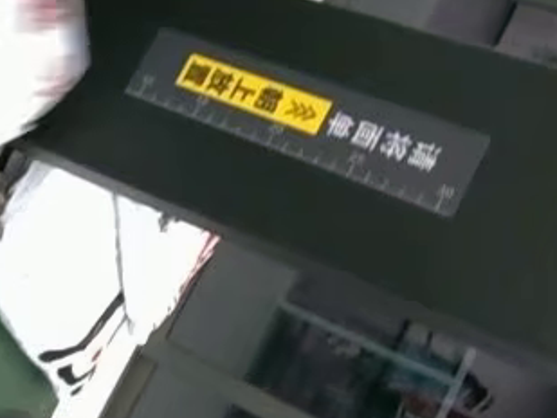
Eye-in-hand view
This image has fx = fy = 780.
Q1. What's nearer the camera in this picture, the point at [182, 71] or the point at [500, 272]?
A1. Looks like the point at [500, 272].

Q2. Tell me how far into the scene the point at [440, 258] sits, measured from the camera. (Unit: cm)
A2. 40.4 centimetres.

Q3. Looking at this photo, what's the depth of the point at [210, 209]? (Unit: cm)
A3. Close to 43.0 centimetres.

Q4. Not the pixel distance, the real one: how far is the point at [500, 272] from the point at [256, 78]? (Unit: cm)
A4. Approximately 16.7 centimetres.

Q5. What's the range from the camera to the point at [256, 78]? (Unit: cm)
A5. I'd say 45.2 centimetres.

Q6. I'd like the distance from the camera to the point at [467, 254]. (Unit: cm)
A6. Its depth is about 40.3 centimetres.

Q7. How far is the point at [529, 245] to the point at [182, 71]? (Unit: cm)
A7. roughly 20.9 centimetres

